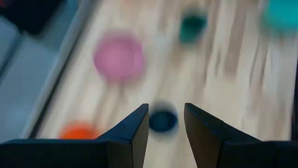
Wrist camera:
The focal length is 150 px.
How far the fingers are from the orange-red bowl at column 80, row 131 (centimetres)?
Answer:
43.1 cm
